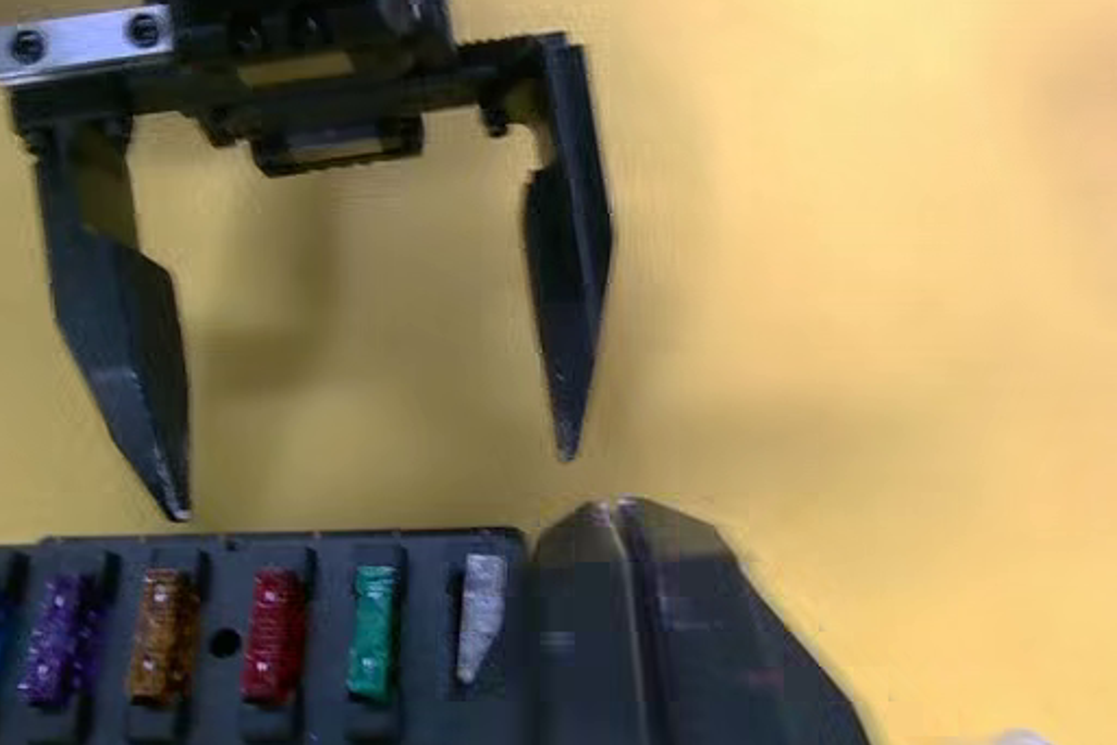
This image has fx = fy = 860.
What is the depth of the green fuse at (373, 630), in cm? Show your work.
Real size ≈ 2.1 cm
Endpoints: (368, 697), (378, 567)
Size in the image = √((378 - 368)² + (697 - 567)²) = 130 px
Depth = focal length · real size / size in the image = 860 · 2.1 / 130 = 13.9 cm
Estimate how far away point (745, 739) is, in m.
0.06
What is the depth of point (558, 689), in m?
0.06
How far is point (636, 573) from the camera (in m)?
0.08
